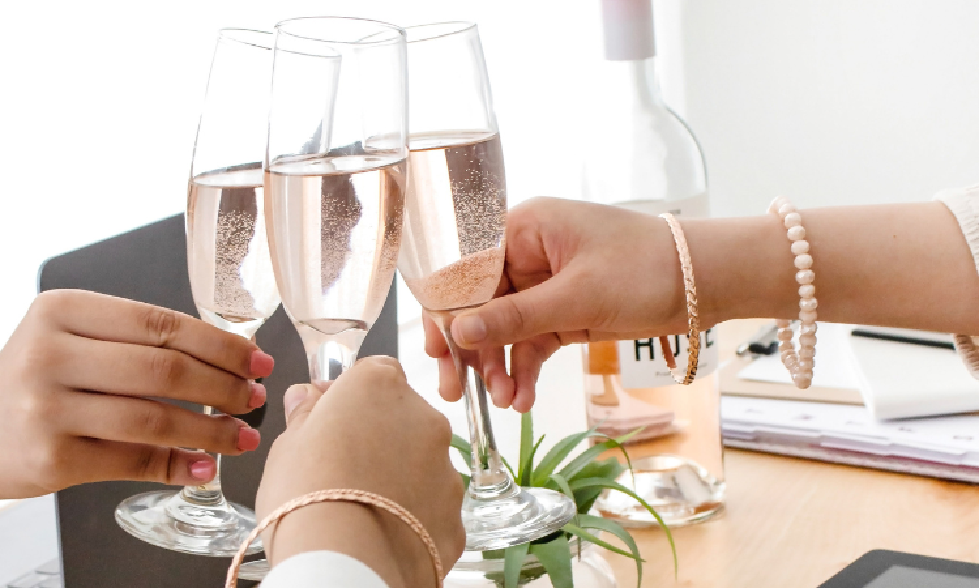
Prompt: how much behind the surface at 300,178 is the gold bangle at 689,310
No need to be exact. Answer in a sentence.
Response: I'd say 15 centimeters.

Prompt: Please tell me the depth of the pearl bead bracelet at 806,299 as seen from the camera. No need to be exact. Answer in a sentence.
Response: The camera is 65 centimeters from the pearl bead bracelet at 806,299.

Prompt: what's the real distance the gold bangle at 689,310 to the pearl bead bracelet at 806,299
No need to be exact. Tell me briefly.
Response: About 5 centimeters.

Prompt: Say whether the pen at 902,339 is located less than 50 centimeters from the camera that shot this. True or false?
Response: False.

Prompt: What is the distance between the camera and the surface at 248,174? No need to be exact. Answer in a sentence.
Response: The surface at 248,174 sits about 53 centimeters away.

